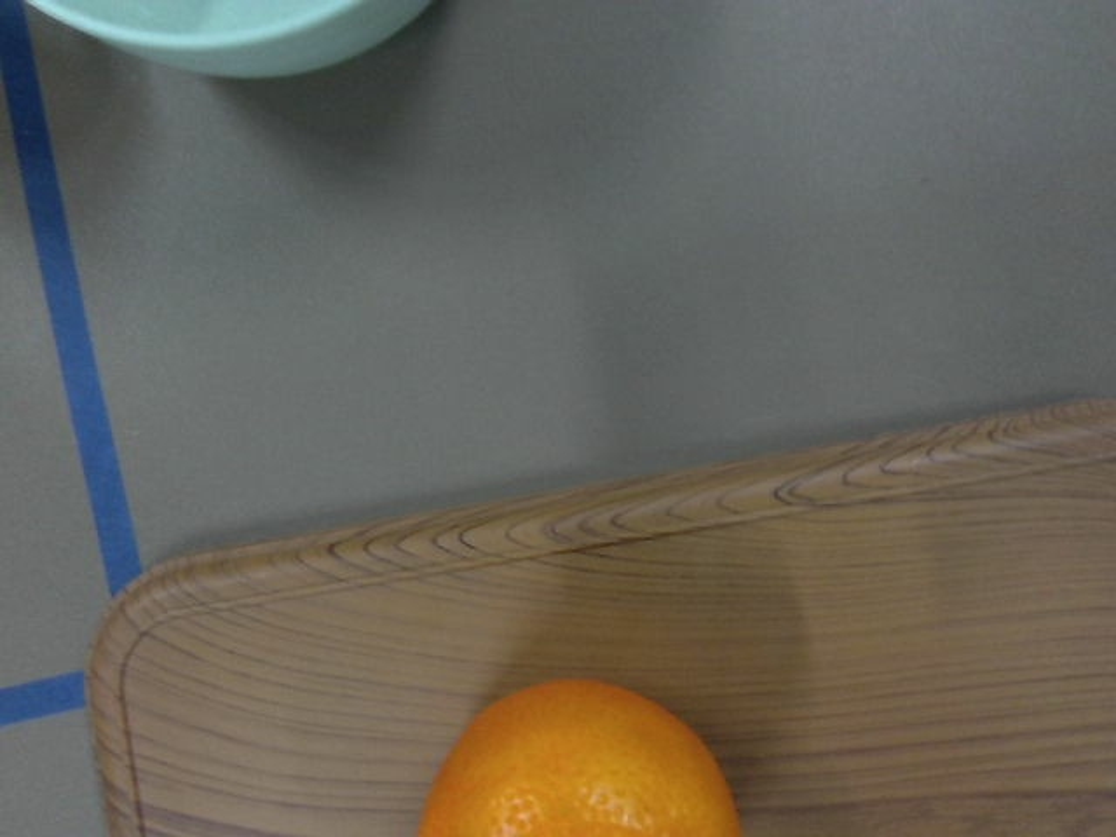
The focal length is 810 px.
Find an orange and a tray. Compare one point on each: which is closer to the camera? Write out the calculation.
Orange: pixel (567, 757), depth ≈ 16.3 cm
Tray: pixel (877, 619), depth ≈ 20.0 cm
Comparison: 16.3 < 20.0
Closer: orange
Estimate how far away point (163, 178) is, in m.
0.225
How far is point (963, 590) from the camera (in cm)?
20.0
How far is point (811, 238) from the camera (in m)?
0.219
